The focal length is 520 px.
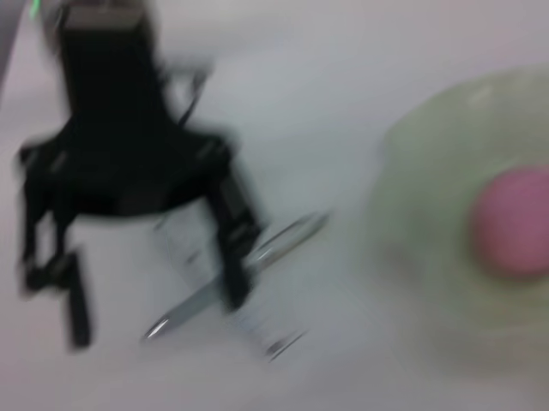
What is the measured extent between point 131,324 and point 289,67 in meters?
0.27

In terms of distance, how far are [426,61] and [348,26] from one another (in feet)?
0.30

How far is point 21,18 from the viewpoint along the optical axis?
1.957 ft

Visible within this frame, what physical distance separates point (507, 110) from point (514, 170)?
0.08 meters

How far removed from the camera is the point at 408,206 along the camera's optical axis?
14.36 inches

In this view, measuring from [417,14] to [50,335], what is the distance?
1.393 feet

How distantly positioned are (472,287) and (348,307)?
0.252 ft

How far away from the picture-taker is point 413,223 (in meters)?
0.36

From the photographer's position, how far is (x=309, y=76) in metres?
0.47

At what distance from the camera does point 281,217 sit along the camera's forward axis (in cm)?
37.5

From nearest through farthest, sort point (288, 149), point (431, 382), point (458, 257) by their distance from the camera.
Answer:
point (431, 382) < point (458, 257) < point (288, 149)

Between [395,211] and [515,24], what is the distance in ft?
0.81

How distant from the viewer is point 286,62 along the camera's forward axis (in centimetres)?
48.7

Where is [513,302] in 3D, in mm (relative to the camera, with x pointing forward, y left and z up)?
(314, -140, -57)

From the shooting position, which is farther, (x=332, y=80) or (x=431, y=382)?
(x=332, y=80)

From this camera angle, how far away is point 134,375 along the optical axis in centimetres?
31.4

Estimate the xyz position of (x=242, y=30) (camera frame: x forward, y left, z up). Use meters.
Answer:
(0.528, 0.038, 0.179)

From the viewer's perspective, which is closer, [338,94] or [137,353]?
[137,353]

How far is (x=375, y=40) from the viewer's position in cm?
49.2

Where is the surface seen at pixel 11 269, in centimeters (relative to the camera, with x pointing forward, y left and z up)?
(37.5, 19.2, -4.5)

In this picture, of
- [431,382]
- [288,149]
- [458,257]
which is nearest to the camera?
[431,382]

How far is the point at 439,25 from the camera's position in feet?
1.62
